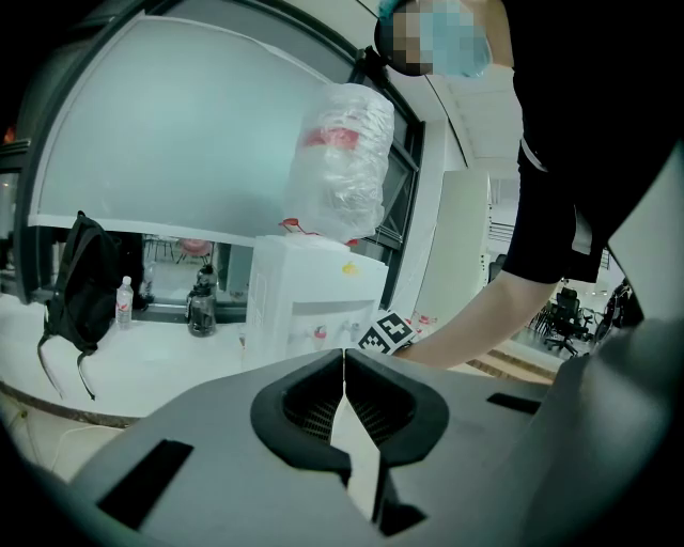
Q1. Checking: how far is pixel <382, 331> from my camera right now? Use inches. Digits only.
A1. 10.5

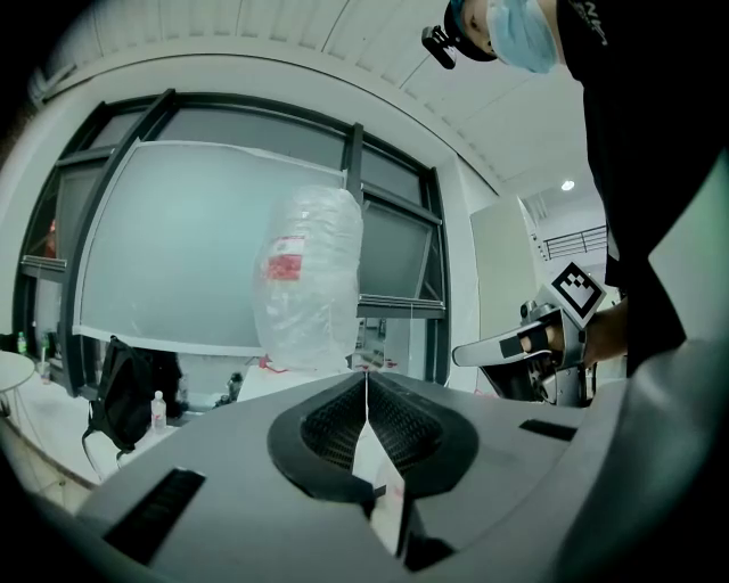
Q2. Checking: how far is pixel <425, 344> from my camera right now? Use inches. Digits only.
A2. 65.7

